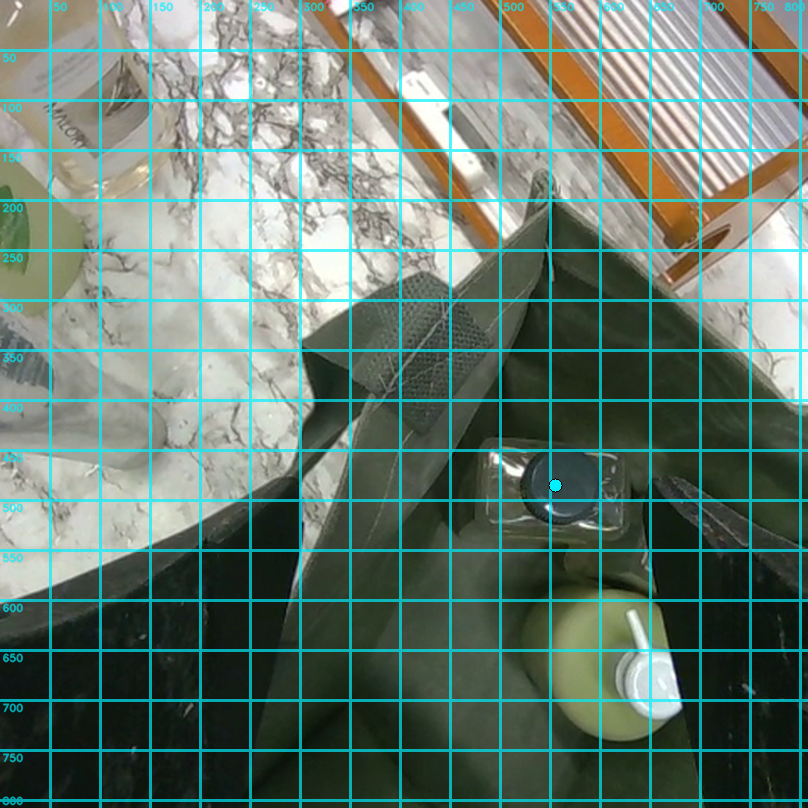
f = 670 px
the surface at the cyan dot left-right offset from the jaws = right by 3.1 cm
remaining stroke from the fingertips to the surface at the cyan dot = 8.1 cm
